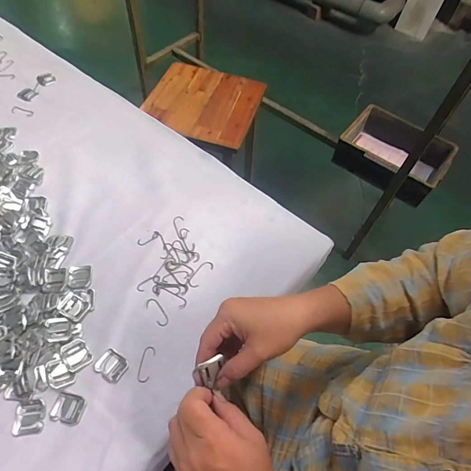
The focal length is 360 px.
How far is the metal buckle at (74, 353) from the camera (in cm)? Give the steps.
Endpoints: (68, 342), (83, 368)
Real span ≈ 3.6 cm
Span in pixels = √((83 − 68)² + (368 − 342)²) = 30 px
Distance = focal length × real span / span in pixels = 360 × 3.6 / 30 = 43.2 cm
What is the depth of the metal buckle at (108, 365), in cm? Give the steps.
Endpoints: (100, 357), (122, 376)
Real span ≈ 3.6 cm
Span in pixels = √((122 − 100)² + (376 − 357)²) = 29 px
Distance = focal length × real span / span in pixels = 360 × 3.6 / 29 = 44.7 cm
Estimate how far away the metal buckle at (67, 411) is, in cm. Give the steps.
Endpoints: (73, 393), (63, 424)
Real span ≈ 3.7 cm
Span in pixels = √((73 − 63)² + (424 − 393)²) = 33 px
Distance = focal length × real span / span in pixels = 360 × 3.7 / 33 = 40.4 cm
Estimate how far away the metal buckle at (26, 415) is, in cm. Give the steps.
Endpoints: (28, 399), (28, 435)
Real span ≈ 4.0 cm
Span in pixels = 435 − 399 = 36 px
Distance = focal length × real span / span in pixels = 360 × 4.0 / 36 = 40.0 cm
